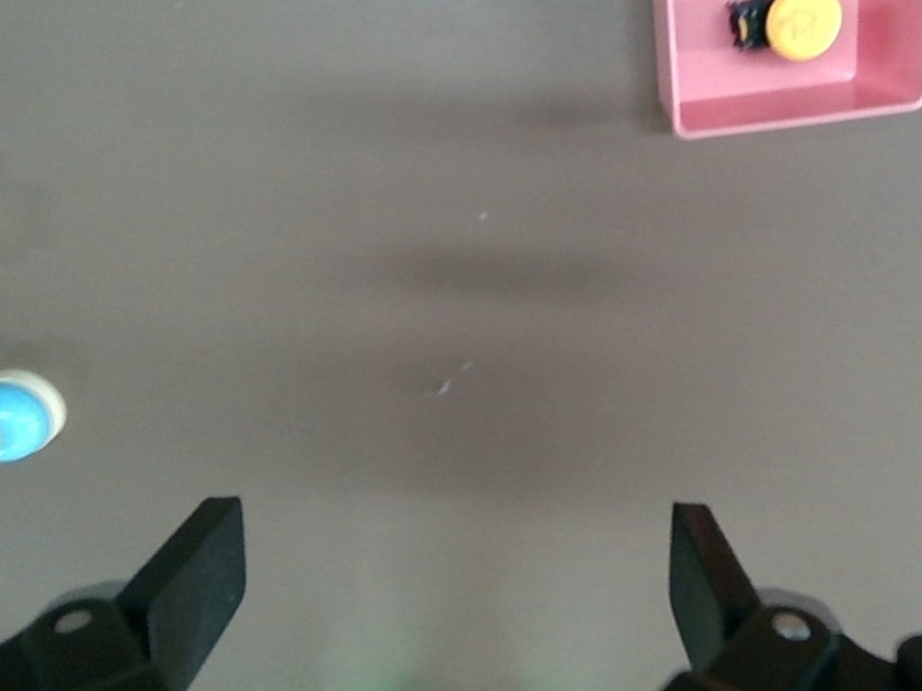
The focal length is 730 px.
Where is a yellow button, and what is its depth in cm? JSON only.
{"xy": [804, 14], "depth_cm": 38.0}
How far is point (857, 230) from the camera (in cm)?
50.6
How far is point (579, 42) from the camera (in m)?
0.459
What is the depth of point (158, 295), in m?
0.507
